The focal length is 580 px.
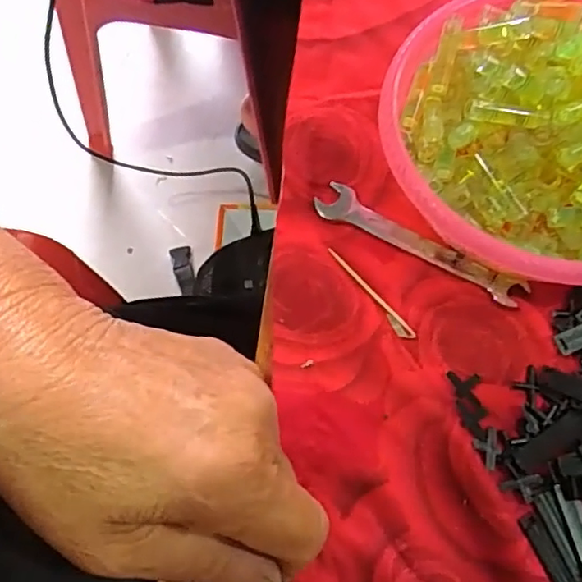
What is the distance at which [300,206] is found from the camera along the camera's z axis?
1.039ft

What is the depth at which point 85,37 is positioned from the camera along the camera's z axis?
70.9cm

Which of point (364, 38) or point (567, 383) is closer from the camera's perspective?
point (567, 383)

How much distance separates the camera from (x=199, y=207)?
0.900 meters

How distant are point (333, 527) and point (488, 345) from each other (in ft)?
0.378

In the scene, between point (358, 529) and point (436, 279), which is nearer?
point (358, 529)

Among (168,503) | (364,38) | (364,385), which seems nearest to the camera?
(168,503)

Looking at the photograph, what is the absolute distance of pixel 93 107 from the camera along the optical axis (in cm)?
83.4

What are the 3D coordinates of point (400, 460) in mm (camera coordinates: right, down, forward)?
(51, 79, 272)

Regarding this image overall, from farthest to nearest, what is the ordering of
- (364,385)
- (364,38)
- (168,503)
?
(364,38), (364,385), (168,503)

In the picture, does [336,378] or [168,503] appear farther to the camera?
[336,378]

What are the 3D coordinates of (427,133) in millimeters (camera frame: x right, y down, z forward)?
(67, -78, 287)

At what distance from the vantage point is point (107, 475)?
0.160 m

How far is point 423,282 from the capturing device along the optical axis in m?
0.301

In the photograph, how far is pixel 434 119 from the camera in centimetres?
28.6

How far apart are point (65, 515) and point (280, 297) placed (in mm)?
157

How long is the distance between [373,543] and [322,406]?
0.208ft

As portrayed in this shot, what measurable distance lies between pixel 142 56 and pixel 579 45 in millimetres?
744

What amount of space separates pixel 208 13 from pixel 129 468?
1.880ft

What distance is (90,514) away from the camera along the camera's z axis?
16.1 centimetres

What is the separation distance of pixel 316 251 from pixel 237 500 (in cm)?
16.6

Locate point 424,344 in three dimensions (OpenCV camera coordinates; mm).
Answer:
(67, 27, 291)

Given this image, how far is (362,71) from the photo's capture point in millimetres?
351
